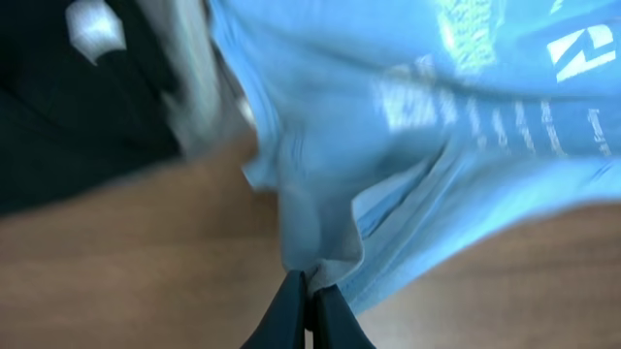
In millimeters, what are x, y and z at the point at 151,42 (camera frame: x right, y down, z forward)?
(-126, -105, 247)

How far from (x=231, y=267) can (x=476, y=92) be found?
31.7 centimetres

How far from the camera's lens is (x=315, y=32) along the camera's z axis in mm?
284

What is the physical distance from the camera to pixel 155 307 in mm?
368

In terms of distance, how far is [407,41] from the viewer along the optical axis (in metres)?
0.280

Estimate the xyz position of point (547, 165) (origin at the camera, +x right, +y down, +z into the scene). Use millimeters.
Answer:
(236, -10, 312)

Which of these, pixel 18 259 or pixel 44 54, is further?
pixel 18 259

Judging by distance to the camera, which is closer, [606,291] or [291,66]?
[291,66]

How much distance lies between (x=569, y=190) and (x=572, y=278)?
0.345ft

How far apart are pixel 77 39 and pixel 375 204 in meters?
0.285

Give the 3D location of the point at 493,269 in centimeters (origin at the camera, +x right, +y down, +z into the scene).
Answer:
(20.2, 10.5, 34.8)

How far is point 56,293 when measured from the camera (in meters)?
0.371

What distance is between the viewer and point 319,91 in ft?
0.989

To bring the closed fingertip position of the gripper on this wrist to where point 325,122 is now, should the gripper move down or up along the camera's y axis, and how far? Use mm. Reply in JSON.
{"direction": "up", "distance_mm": 84}

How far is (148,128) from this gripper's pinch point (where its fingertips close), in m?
0.215

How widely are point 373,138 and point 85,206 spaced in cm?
33.1

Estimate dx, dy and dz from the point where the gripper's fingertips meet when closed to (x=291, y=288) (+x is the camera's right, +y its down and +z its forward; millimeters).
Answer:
(-4, -5, -16)

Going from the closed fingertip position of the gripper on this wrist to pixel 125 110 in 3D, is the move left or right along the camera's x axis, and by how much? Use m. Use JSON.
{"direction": "left", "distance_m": 0.147}

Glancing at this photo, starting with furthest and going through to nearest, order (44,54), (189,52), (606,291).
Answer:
(606,291) → (189,52) → (44,54)

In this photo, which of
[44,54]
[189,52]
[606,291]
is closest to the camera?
[44,54]

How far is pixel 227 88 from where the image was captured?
312 mm

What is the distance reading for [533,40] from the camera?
0.942 ft

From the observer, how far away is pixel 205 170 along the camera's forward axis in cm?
35.0

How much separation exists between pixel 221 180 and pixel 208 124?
0.075 meters

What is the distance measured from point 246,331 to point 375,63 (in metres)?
0.325

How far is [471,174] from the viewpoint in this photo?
1.033 feet
